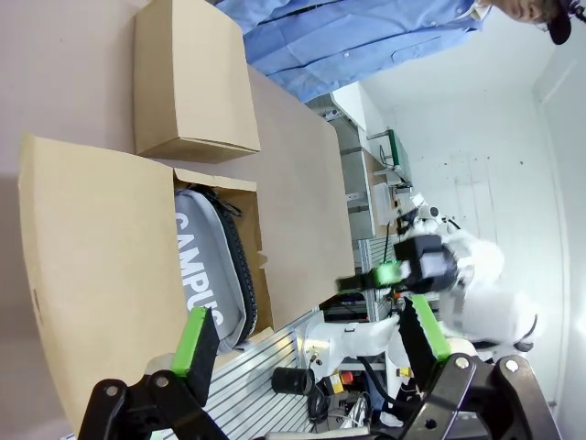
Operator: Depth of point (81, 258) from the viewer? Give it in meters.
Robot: Approximately 0.214 meters.
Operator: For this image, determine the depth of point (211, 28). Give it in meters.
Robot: Approximately 0.442 meters.
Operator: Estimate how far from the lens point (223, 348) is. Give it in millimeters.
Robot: Approximately 387 millimeters.
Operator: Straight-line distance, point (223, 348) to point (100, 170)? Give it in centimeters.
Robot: Approximately 25.7 centimeters.
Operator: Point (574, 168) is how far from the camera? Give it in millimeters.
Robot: Approximately 2671 millimeters.
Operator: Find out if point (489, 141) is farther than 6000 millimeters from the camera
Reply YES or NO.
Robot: NO.
